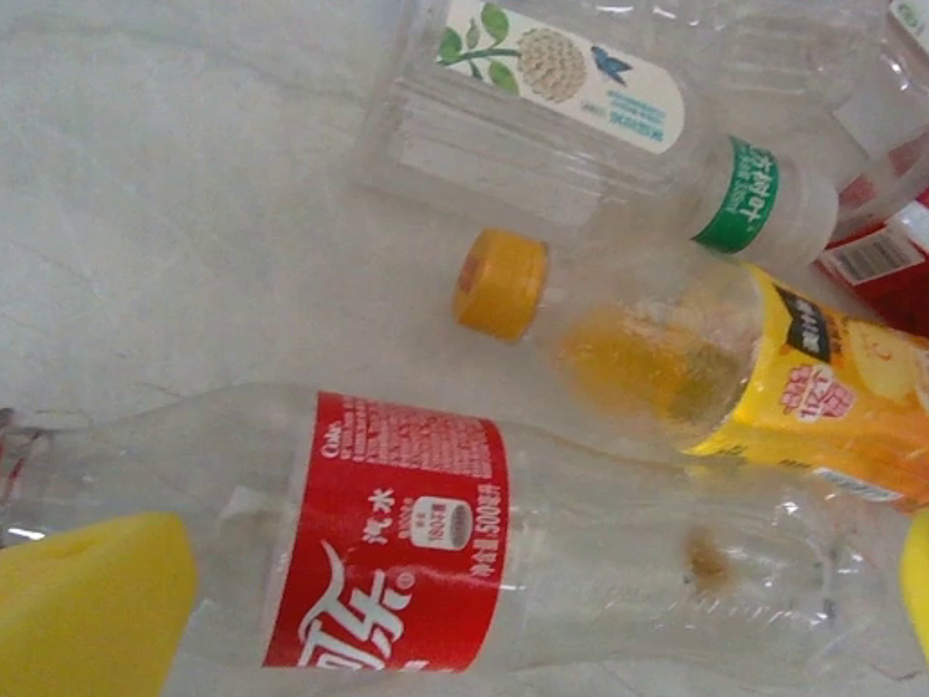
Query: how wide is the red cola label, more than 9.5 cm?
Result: no
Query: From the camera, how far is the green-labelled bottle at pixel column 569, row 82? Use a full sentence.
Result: From the lens, the green-labelled bottle at pixel column 569, row 82 is about 20.4 cm away.
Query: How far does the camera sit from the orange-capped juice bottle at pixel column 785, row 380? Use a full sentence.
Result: As far as I can tell, the orange-capped juice bottle at pixel column 785, row 380 is 20.0 cm from the camera.
